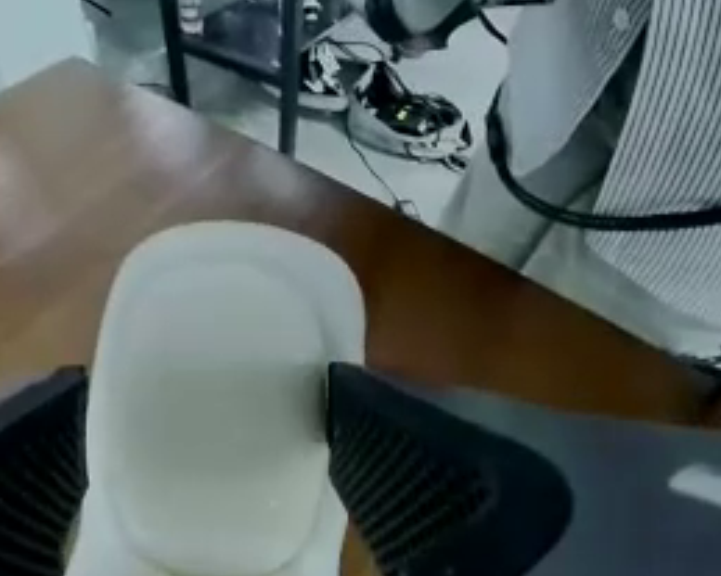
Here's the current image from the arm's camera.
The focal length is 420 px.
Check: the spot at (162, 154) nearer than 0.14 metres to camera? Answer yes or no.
No.
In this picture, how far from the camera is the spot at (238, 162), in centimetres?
Approx. 25.4 centimetres.
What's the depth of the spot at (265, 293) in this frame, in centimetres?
Approx. 10.5 centimetres.
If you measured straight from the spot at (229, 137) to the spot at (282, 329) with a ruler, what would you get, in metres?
Approx. 0.206 metres.
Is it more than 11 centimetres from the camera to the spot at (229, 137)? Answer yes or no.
Yes.
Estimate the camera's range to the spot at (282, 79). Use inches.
Approx. 38.7 inches.
